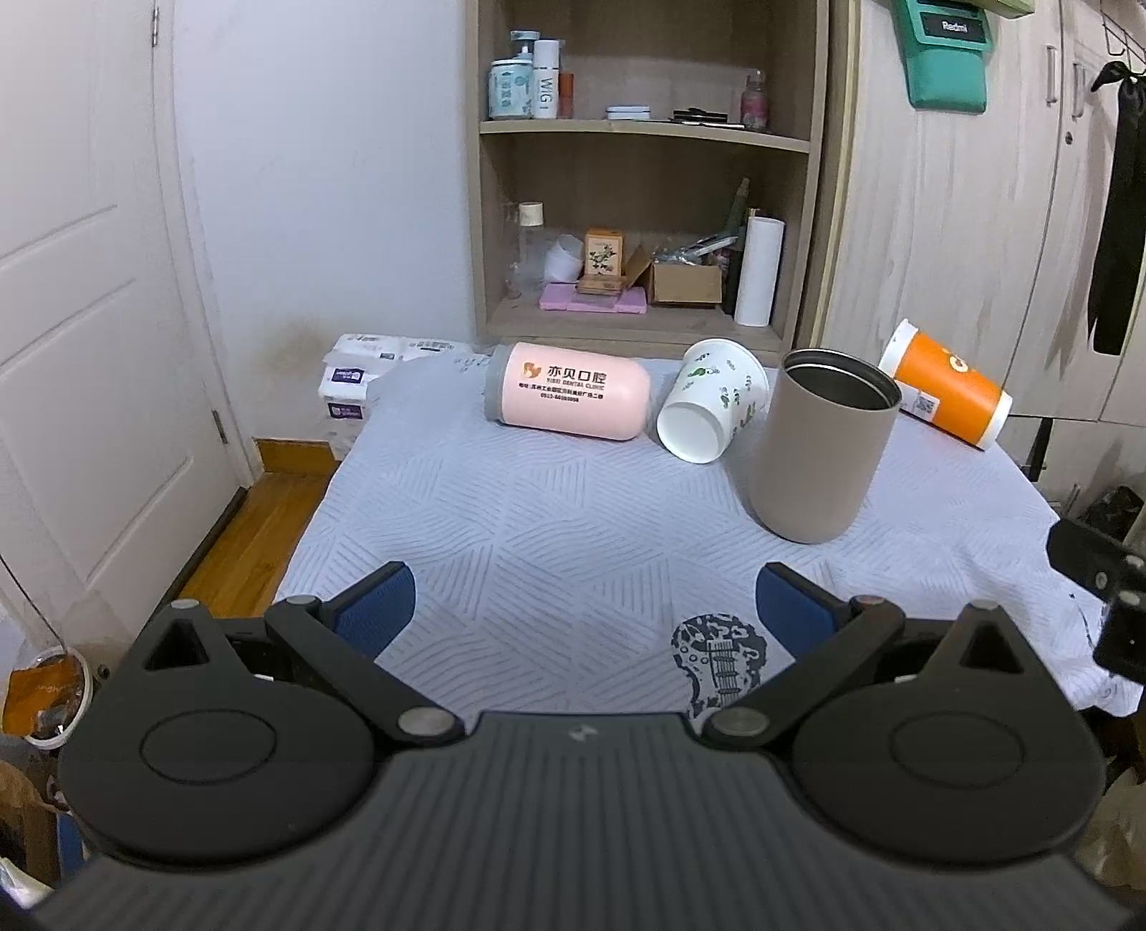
Input: Seen from the camera, does the taupe metal cup seen at column 824, row 445 have to move closer or farther to get over to the orange paper cup seen at column 946, row 391?
Output: Farther.
Input: To get the orange paper cup seen at column 946, row 391 over to the pink cup seen at column 570, row 391, would it have to go right or left in the image?
Output: Left.
Input: Which lateral direction should the taupe metal cup seen at column 824, row 445 be displaced in so that it is horizontally centred in the frame, the camera remaining stationary?
Output: Left.
Input: In the camera's frame, what displacement brings the white leaf-print paper cup seen at column 710, row 412 to where the pink cup seen at column 570, row 391 is? Give left/right, up/down and forward/back.
Output: 9.4 cm left, then 1.6 cm up, then 1.9 cm forward.
Input: Does the white leaf-print paper cup seen at column 710, row 412 measure less than 3 cm in width? (Y/N)
Output: N.
